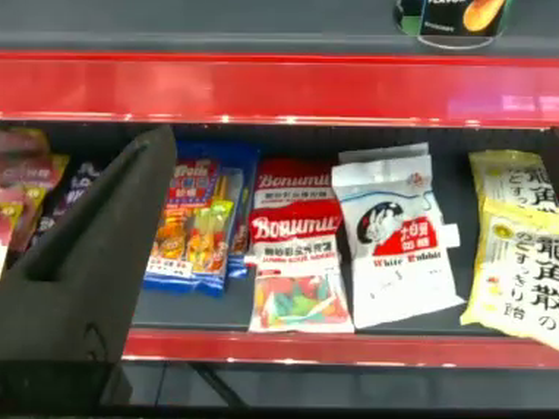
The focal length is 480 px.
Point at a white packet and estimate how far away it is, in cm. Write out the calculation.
Location: (404, 282)
Edges: (375, 162), (410, 316)
Size in pixels = √((410 - 375)² + (316 - 162)²) = 158 px
Real size ≈ 20.5 cm
Distance = focal length × real size / size in pixels = 480 × 20.5 / 158 = 62.3 cm
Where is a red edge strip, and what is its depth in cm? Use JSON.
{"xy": [154, 343], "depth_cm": 59.0}
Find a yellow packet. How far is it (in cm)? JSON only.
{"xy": [529, 262], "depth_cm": 61.3}
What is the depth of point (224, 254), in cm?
62.2
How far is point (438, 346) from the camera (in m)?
0.580
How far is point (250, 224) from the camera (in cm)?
63.8
